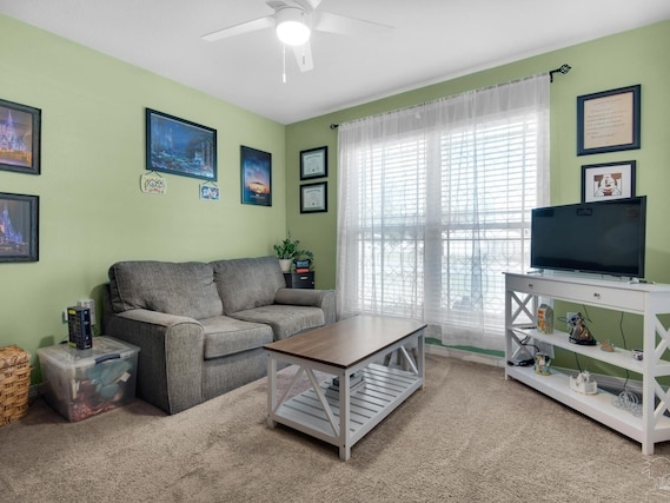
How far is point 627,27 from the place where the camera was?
8.00ft

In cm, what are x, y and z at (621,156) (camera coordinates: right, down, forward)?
(213, -71, 248)

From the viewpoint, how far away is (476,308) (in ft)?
10.0

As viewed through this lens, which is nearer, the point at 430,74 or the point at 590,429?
the point at 590,429

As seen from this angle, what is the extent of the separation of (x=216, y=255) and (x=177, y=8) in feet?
7.20

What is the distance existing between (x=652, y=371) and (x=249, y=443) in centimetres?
218

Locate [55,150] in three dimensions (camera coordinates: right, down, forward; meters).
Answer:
(-2.08, -0.75, 2.55)

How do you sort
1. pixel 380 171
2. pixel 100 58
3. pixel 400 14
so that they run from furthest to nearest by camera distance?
pixel 380 171 → pixel 100 58 → pixel 400 14

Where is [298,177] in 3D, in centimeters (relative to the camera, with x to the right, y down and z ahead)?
(-47, -96, 438)

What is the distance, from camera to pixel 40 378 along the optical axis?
247 cm

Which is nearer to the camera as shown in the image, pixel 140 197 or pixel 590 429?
pixel 590 429

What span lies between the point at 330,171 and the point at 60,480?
3.45 metres

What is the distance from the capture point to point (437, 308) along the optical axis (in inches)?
129

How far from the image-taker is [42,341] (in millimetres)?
2506

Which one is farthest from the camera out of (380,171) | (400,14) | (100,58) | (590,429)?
(380,171)

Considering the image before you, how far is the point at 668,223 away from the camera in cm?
233

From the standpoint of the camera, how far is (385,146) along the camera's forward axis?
3.60 m

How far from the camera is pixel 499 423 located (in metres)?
2.03

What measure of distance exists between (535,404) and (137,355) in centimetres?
273

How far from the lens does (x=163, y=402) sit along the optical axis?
2.22 m

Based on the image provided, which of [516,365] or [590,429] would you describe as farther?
[516,365]

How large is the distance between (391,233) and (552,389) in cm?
192

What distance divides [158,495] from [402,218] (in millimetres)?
2856
